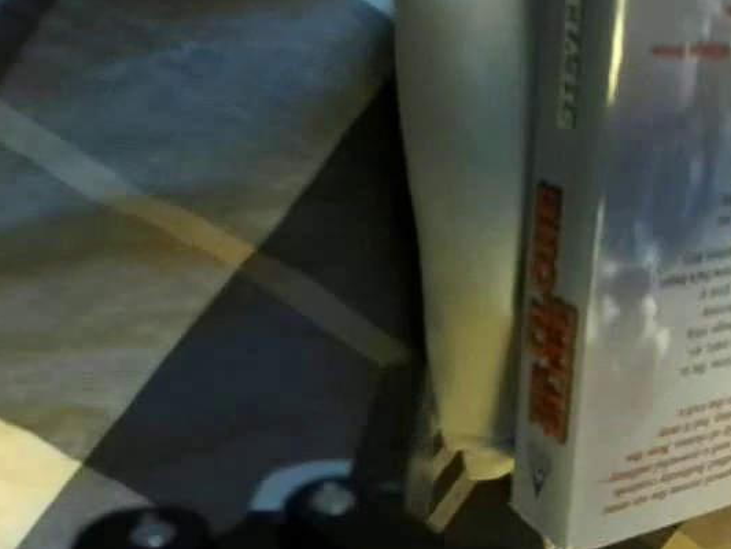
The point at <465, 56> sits 21.9cm from the camera.
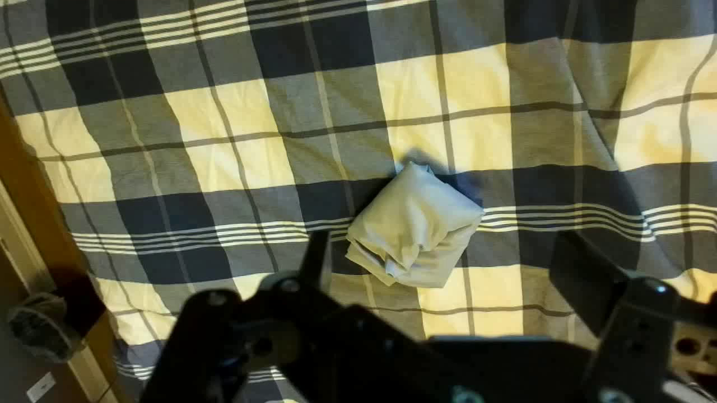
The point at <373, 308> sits 68.6cm from the camera.
